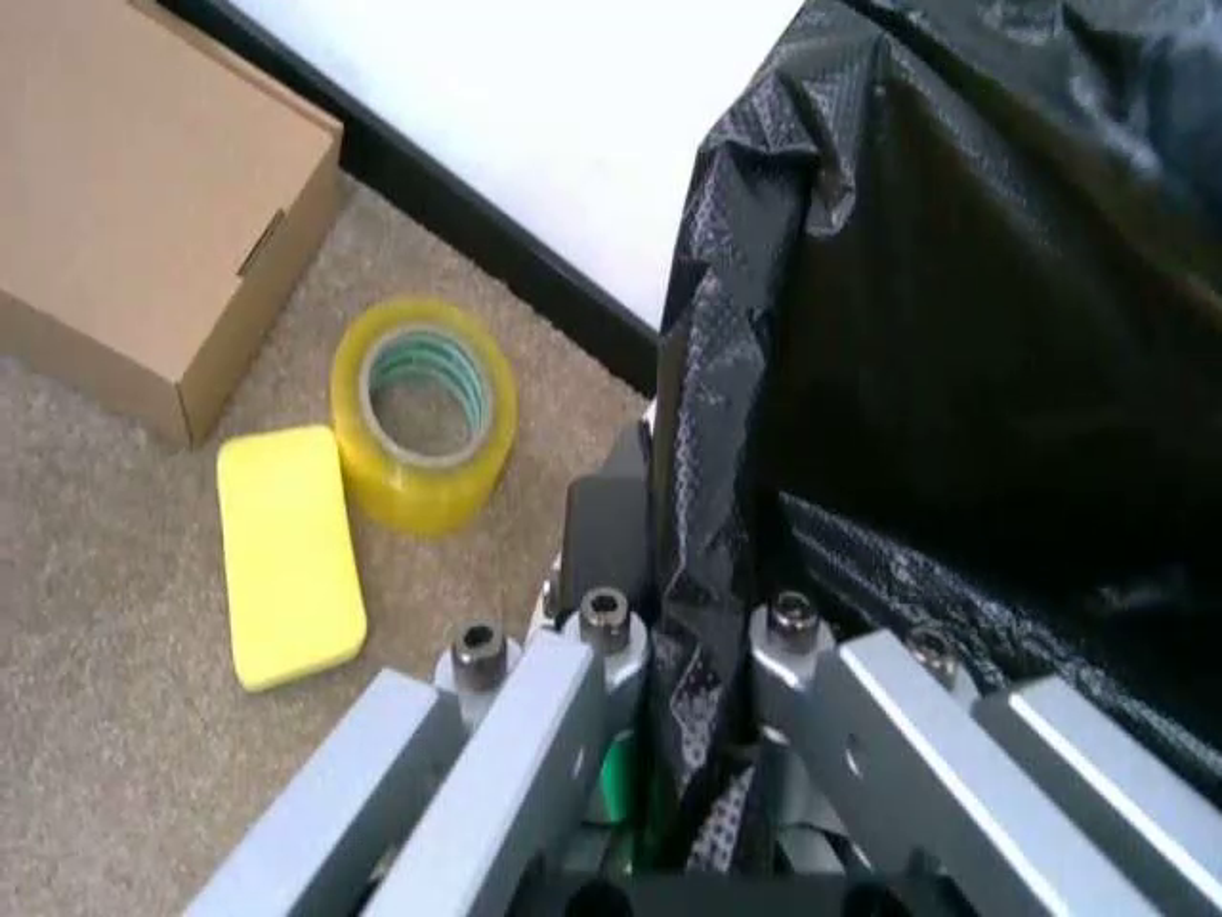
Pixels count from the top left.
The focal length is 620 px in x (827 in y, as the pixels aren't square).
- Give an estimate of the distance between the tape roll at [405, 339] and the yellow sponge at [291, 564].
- roughly 13.7 centimetres
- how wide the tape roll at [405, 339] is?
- roughly 11.7 centimetres
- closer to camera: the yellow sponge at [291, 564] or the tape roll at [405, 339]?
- the yellow sponge
